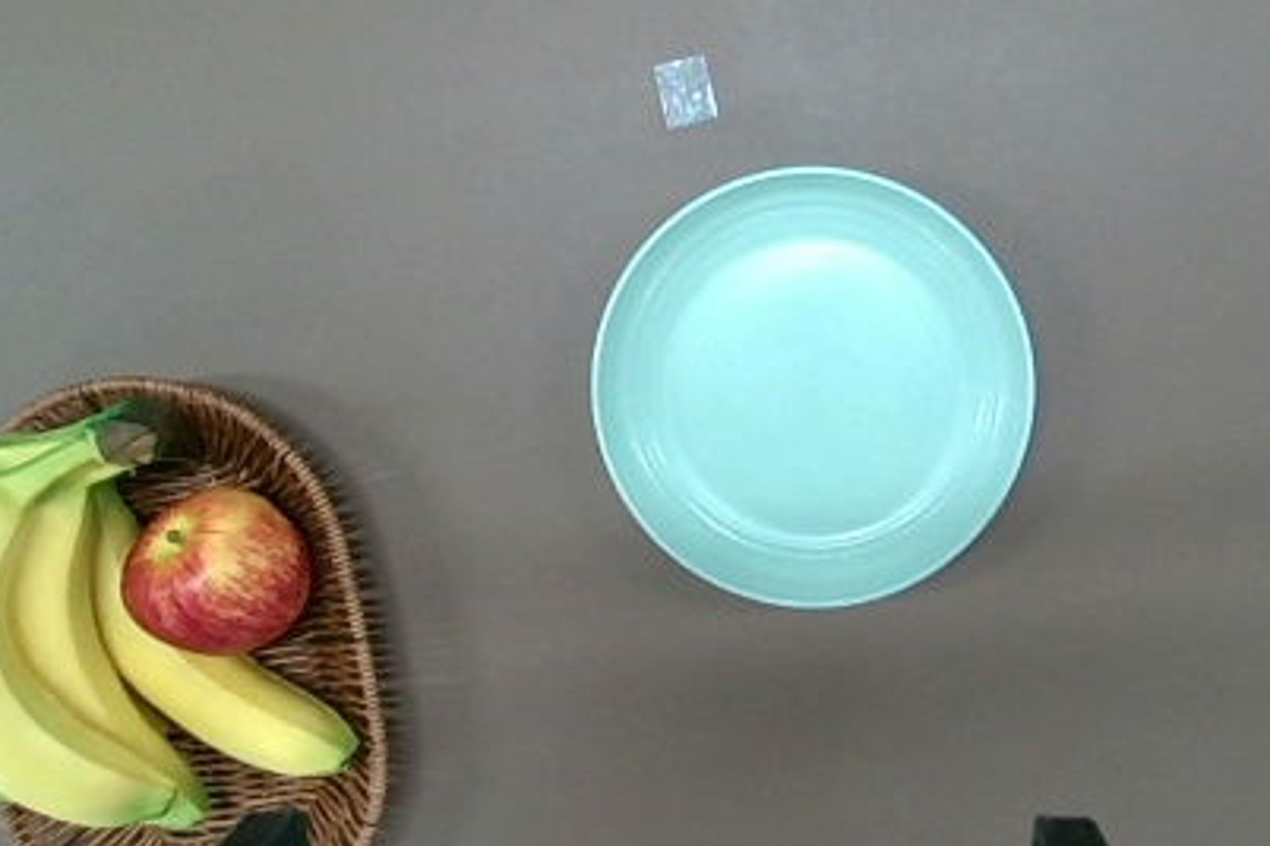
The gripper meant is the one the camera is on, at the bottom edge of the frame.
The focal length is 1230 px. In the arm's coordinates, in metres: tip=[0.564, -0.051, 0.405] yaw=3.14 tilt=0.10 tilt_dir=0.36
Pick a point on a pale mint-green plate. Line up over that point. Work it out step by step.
Pale mint-green plate: at (816, 380)
Spot straight below the gripper: (810, 406)
Offset right in the picture: about 0.004 m
Offset up in the picture: about 0.012 m
Picture right, in the arm's axes = (cos(yaw), sin(yaw)) = (cos(3.14), sin(3.14)) = (-1.000, 0.002)
Picture up, in the arm's axes = (-sin(yaw), cos(yaw)) = (-0.002, -1.000)
Move = offset right * picture right + offset up * picture up = 0.004 * (-1.000, 0.002) + 0.012 * (-0.002, -1.000) = (-0.004, -0.012) m
New position = tip + move = (0.564, -0.051) + (-0.004, -0.012) = (0.560, -0.063) m
Length of the move = sqrt((-0.004)^2 + (-0.012)^2) = 0.013 m
Lined up before the move (within 0.02 m)? 0.013 < 0.02, so yes
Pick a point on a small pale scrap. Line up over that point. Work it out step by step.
Small pale scrap: at (683, 80)
Spot straight below the gripper: (810, 406)
Offset right in the picture: about -0.055 m
Offset up in the picture: about 0.150 m
Picture right, in the arm's axes = (cos(yaw), sin(yaw)) = (cos(3.14), sin(3.14)) = (-1.000, 0.002)
Picture up, in the arm's axes = (-sin(yaw), cos(yaw)) = (-0.002, -1.000)
Move = offset right * picture right + offset up * picture up = -0.055 * (-1.000, 0.002) + 0.150 * (-0.002, -1.000) = (0.055, -0.150) m
New position = tip + move = (0.564, -0.051) + (0.055, -0.150) = (0.619, -0.201) m
Length of the move = sqrt(0.055^2 + (-0.150)^2) = 0.160 m
Lined up before the move (within 0.02 m)? 0.160 >= 0.02, so no
